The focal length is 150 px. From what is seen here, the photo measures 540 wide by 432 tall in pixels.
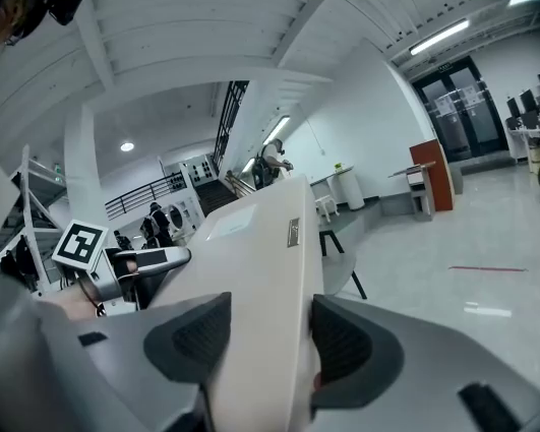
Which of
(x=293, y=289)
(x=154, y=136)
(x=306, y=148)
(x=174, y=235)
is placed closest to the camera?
(x=293, y=289)

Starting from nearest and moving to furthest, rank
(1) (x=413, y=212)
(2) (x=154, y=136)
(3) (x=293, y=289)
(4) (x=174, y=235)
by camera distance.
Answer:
(3) (x=293, y=289), (1) (x=413, y=212), (4) (x=174, y=235), (2) (x=154, y=136)

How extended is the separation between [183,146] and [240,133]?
465.0 cm

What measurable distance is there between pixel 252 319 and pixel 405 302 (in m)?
1.345

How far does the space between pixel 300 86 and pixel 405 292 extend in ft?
11.874

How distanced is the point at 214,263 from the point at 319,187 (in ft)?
10.896

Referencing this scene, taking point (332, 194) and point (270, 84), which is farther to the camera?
point (332, 194)

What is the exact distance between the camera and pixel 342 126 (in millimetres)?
2567

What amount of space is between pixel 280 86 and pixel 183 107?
525.0 cm

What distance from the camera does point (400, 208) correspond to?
216.7cm

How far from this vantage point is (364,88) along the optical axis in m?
1.899

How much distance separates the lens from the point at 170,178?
21.476 ft

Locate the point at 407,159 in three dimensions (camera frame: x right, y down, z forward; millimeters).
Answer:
(2147, -913, 1845)

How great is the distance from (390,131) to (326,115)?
1317mm

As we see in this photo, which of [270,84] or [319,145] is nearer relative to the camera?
[270,84]

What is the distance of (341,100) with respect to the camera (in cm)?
233.2

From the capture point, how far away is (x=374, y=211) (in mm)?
2346

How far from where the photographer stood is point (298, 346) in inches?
2.58

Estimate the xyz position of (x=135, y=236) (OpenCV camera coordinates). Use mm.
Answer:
(-5714, 826, 5294)

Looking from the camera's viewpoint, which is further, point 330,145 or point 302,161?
point 302,161

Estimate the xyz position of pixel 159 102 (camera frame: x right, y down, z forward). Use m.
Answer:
(-4.119, -4.259, 4.237)

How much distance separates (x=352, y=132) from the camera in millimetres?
2460

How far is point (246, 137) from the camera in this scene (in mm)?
3726
